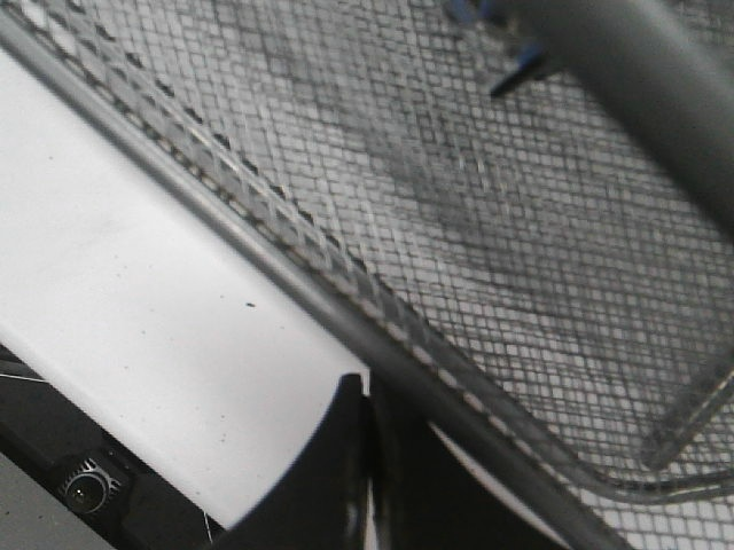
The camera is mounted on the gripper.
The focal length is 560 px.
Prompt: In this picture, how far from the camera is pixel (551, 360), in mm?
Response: 199

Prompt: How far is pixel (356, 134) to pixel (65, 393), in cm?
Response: 13.0

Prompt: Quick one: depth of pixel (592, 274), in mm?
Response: 203

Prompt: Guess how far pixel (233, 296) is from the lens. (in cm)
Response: 19.6

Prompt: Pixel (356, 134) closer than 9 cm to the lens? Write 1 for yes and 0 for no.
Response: 0

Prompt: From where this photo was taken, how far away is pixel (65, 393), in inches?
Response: 7.4

